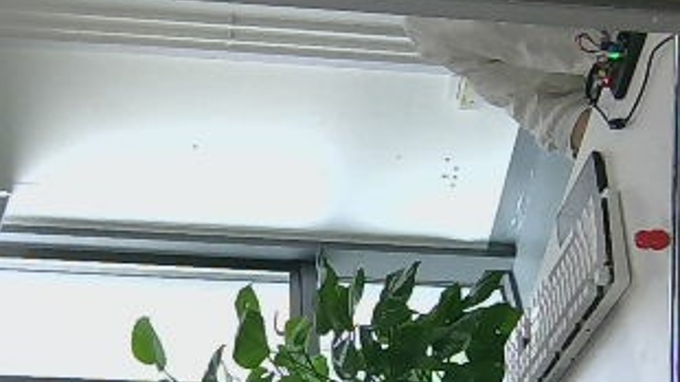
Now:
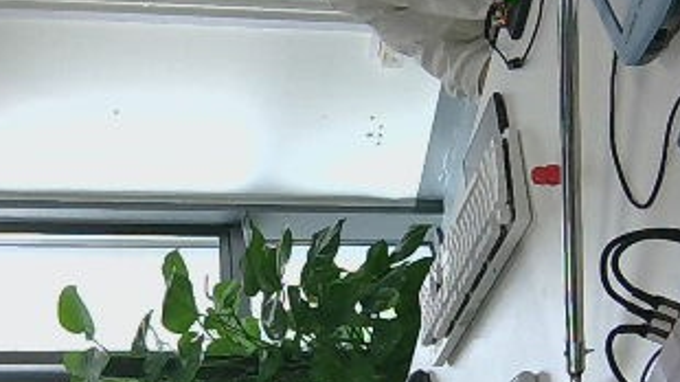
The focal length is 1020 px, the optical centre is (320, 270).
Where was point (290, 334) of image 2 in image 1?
[360, 375]
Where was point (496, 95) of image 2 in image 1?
[595, 153]
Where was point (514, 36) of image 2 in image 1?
[617, 95]
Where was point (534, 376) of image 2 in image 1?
out of view
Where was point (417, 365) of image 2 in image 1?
out of view
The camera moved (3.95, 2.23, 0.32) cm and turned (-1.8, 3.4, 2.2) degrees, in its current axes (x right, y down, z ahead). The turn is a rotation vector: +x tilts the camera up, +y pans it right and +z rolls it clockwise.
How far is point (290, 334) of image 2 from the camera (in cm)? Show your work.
Same point in image 1: (360, 375)
Lens distortion: small
Corrected for the turn = (360, 375) rotated by (1.8, -3.4, -2.2) degrees = (303, 342)
Disparity in x = 303 − 290 = 13 px
Pixels from centre = 303 − 320 = -17 px
Depth = (focal length × move right − pixels from centre × move ahead) ÷ disparity = (1020 × 3.95 − (-17) × 0.32) ÷ 13 = (4029 − (-5.44)) ÷ 13 = 4034.44 ÷ 13 = 310.3 cm
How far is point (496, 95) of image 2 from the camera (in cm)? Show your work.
Same point in image 1: (595, 153)
Lens distortion: small
Corrected for the turn = (595, 153) rotated by (1.8, -3.4, -2.2) degrees = (527, 113)
Disparity in x = 527 − 496 = 31 px
Pixels from centre = 527 − 320 = 207 px
Depth = (focal length × move right − pixels from centre × move ahead) ÷ disparity = (1020 × 3.95 − 207 × 0.32) ÷ 31 = (4029 − 66.24) ÷ 31 = 3962.76 ÷ 31 = 127.8 cm
